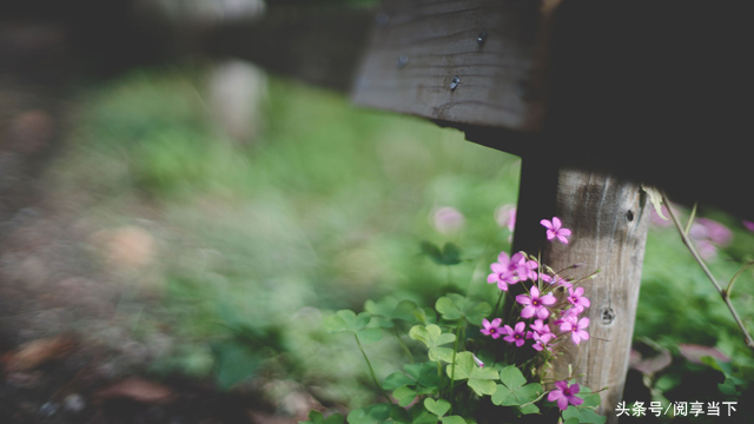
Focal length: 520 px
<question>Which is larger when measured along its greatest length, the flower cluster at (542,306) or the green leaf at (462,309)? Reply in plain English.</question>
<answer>Going by longest dimension, the larger of the flower cluster at (542,306) and the green leaf at (462,309) is the flower cluster.</answer>
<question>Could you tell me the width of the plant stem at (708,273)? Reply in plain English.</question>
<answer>Side to side, the width of the plant stem at (708,273) is about 0.4 centimeters.</answer>
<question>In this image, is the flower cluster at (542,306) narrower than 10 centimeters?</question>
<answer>Yes</answer>
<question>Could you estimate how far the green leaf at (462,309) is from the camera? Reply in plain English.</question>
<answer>The green leaf at (462,309) sits 41.9 centimeters from the camera.</answer>
